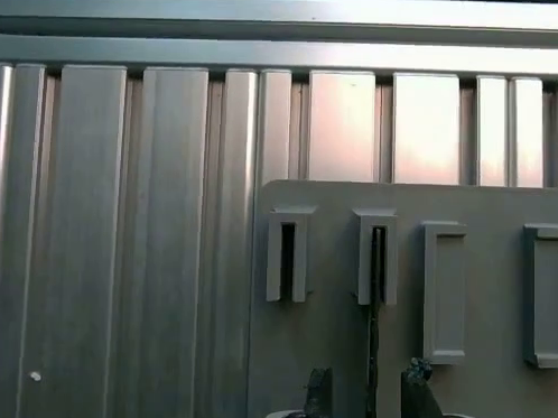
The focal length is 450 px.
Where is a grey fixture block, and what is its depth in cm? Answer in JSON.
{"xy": [550, 244], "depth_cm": 18.9}
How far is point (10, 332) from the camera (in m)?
0.20
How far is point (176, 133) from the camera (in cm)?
20.5
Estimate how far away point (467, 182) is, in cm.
20.6
